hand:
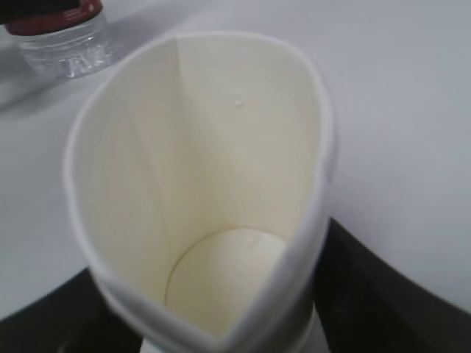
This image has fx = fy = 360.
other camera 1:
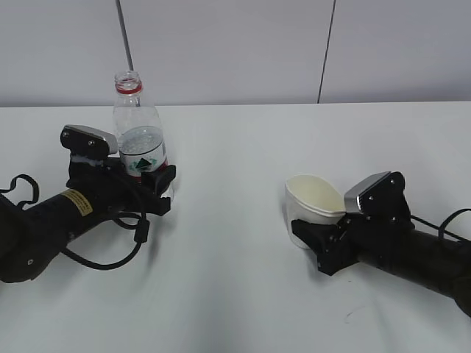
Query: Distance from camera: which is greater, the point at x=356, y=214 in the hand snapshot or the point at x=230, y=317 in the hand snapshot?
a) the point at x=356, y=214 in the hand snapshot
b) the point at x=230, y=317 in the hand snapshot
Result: a
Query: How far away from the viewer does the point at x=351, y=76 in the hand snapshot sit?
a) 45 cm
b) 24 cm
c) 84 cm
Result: b
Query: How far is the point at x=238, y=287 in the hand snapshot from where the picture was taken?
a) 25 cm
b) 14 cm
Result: b
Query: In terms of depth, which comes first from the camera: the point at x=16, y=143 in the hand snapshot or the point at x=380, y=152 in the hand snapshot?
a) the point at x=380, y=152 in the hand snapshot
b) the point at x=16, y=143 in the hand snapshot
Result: a
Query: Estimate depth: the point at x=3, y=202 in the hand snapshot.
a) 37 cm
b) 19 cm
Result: b
